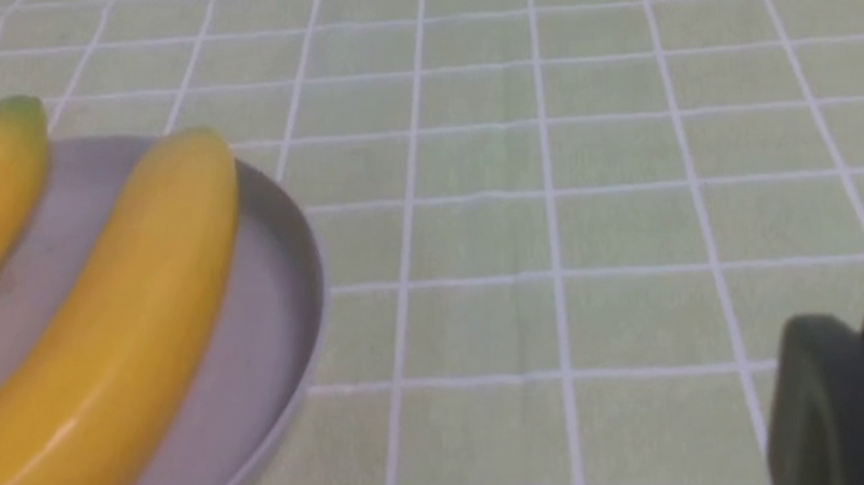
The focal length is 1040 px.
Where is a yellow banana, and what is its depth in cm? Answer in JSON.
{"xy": [18, 484], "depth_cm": 23.9}
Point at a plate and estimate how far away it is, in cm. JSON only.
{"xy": [244, 398], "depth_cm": 29.5}
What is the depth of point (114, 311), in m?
0.275
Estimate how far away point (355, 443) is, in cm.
28.4
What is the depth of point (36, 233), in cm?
35.7
